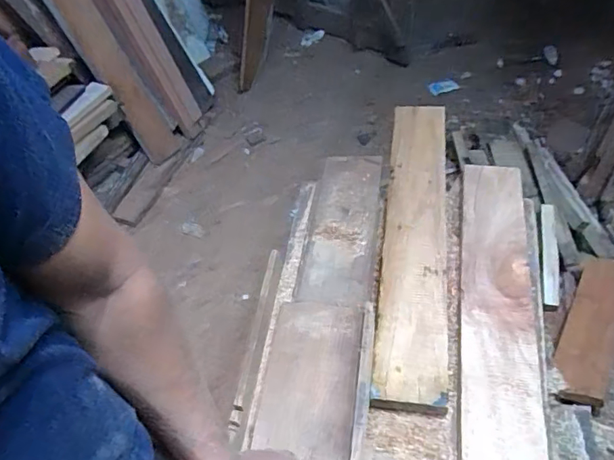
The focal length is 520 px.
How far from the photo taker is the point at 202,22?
2457 millimetres

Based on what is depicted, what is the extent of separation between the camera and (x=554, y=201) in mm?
1550

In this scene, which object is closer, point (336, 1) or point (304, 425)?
point (304, 425)

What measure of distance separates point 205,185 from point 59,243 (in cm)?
168.7

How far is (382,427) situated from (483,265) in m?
0.319

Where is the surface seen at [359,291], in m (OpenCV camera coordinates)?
(0.079, 0.094, 0.790)

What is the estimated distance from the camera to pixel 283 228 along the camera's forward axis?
1.801m

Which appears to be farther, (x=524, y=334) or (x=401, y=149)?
(x=401, y=149)

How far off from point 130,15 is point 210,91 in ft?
1.427

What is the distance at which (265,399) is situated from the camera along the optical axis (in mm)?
711

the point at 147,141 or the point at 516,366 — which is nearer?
the point at 516,366

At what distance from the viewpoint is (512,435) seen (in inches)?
27.12

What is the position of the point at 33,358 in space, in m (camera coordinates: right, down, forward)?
(-0.180, 0.085, 0.331)

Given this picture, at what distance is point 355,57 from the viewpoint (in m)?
2.452

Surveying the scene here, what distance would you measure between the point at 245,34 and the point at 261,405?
7.466ft

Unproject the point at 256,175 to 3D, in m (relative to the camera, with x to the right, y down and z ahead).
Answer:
(-0.197, -0.211, 1.987)

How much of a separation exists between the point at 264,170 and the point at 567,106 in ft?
3.952

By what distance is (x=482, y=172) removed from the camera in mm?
1028

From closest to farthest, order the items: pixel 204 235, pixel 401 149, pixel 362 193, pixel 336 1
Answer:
pixel 362 193
pixel 401 149
pixel 204 235
pixel 336 1

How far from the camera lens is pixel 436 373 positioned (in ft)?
2.433

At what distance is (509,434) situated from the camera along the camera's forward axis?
0.690 metres

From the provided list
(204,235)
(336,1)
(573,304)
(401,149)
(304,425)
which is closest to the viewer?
(304,425)

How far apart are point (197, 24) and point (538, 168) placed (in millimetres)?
1672
